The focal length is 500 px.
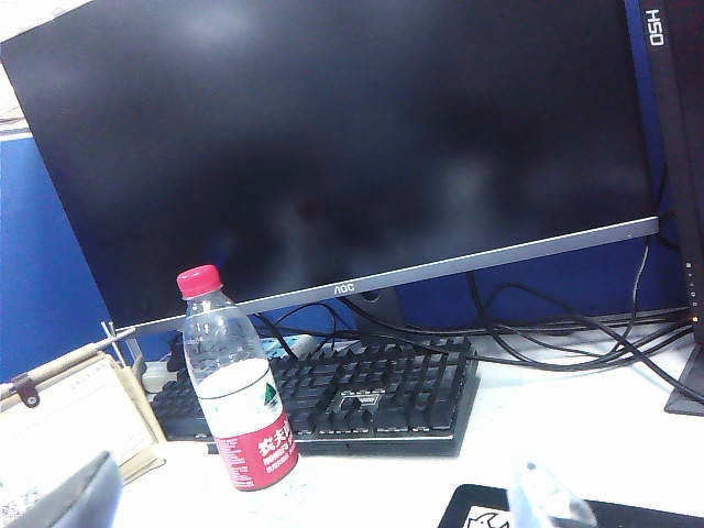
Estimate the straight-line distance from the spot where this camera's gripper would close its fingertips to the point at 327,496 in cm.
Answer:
38.9

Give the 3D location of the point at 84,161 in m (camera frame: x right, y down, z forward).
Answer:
(-0.313, -0.115, 0.574)

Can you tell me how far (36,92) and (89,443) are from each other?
15.42 inches

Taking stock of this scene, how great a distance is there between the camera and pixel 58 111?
1.842ft

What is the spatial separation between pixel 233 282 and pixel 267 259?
5.4 centimetres

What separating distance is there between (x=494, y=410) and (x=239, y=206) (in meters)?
0.340

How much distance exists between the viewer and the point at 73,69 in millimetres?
541

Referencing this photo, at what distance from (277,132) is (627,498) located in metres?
0.435

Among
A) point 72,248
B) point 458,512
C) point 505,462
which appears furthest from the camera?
point 72,248

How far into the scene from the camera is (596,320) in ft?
1.996

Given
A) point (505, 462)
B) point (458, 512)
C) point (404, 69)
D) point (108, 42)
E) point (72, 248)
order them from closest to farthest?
point (458, 512) → point (505, 462) → point (404, 69) → point (108, 42) → point (72, 248)

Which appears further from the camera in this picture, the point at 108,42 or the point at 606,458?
the point at 108,42

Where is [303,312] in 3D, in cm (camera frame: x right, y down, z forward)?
(-8.4, 7.7, 76.2)

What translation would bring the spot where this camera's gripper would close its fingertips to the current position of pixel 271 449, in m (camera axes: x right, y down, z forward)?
(-0.064, 0.119, 0.324)

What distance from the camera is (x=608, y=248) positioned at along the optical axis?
592mm

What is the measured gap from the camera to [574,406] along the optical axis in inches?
18.42

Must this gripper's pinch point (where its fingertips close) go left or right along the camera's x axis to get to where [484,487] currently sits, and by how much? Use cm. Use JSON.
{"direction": "right", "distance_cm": 10.9}

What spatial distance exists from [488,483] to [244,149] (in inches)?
15.42

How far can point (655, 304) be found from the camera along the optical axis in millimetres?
595

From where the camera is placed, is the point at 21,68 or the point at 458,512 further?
the point at 21,68

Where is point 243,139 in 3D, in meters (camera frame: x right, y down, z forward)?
(-0.120, -0.128, 0.522)

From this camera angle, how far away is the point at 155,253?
590 millimetres

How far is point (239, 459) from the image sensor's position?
41.5 cm

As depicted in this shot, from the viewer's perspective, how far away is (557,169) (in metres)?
0.463

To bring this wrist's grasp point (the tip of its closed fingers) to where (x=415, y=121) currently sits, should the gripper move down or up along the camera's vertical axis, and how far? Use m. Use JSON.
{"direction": "up", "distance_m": 0.172}

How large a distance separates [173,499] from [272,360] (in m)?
0.196

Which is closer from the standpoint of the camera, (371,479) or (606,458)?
(606,458)
